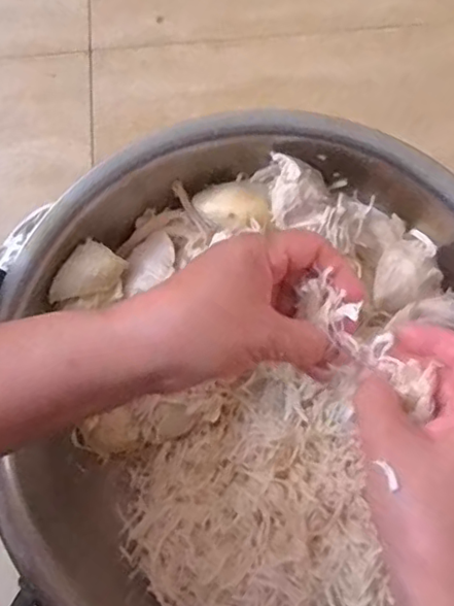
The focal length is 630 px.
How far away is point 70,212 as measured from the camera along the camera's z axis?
44.1cm

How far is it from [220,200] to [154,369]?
202 millimetres

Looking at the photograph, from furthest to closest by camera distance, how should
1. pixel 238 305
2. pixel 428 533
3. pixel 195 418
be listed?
pixel 195 418 > pixel 238 305 > pixel 428 533

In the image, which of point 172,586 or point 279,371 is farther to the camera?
point 279,371

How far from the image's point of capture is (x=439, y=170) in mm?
421

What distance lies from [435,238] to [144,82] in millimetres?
508

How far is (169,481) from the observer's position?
50.3 cm

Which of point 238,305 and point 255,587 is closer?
point 238,305

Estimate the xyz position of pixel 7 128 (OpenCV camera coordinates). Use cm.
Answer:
(-29.3, -23.5, 82.6)

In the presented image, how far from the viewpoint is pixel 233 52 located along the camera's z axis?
32.77 inches

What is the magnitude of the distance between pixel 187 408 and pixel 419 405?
8.80 inches

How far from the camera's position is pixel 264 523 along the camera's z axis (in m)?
0.466

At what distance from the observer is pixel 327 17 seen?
2.736ft

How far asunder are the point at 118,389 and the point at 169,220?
23.3 cm

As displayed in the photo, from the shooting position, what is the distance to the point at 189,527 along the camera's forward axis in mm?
476

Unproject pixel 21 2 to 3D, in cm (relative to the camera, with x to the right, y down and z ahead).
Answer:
(-29.1, -42.5, 85.7)

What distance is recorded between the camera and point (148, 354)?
11.54 inches

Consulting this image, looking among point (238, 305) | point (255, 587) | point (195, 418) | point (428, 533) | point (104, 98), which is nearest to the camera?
point (428, 533)

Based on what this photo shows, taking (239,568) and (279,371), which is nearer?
(239,568)

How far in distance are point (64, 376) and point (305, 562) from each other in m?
0.247

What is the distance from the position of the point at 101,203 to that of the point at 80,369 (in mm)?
195

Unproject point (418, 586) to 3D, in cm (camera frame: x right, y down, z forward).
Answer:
(7.9, 11.5, 27.1)

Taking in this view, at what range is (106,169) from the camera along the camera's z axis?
0.438 m
